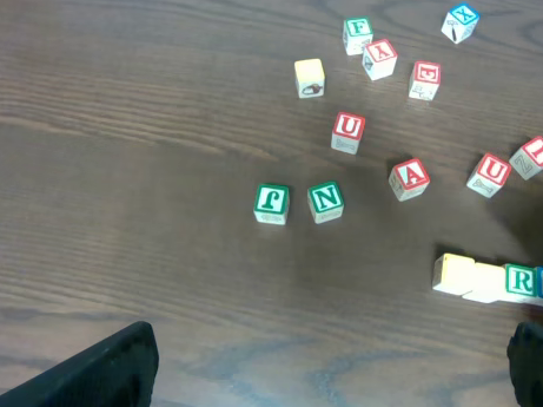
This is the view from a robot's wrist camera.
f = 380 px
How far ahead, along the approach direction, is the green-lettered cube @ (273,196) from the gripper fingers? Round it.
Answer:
Roughly 0.27 meters
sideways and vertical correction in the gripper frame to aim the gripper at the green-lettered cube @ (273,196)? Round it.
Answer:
0.05 meters left, 0.08 meters down
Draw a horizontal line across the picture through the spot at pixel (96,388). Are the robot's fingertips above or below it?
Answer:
Above
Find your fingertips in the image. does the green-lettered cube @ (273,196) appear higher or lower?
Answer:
Higher
